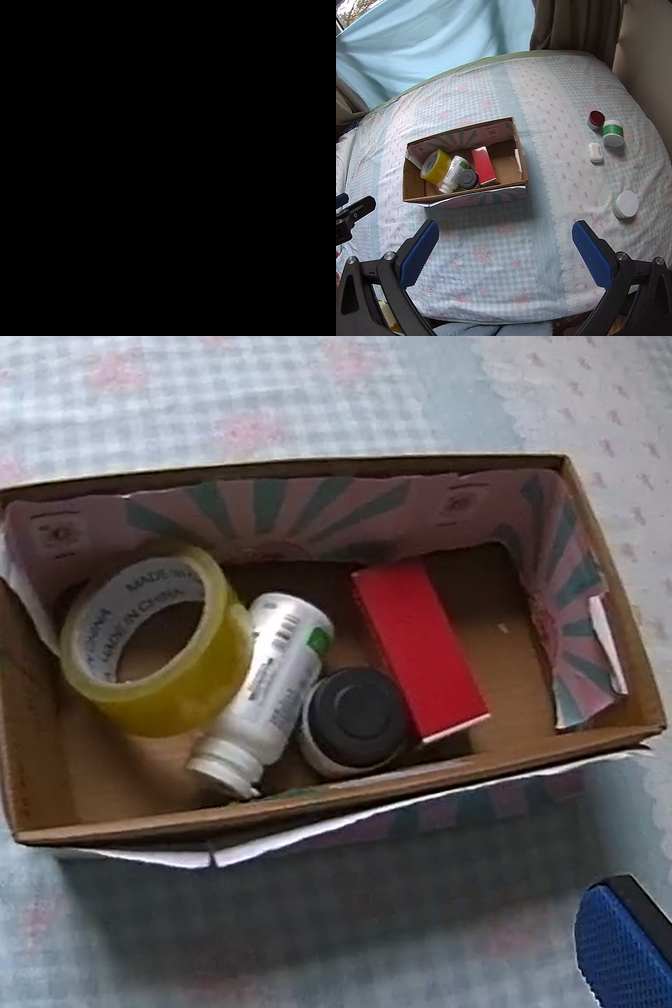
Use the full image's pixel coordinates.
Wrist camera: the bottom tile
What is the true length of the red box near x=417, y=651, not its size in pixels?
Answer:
I make the red box near x=417, y=651 about 105 mm.
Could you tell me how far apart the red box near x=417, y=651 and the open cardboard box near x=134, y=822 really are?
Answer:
That's roughly 185 mm.
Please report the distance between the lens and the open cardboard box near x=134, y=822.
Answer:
It's 287 mm away.
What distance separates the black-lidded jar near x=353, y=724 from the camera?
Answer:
Roughly 366 mm.
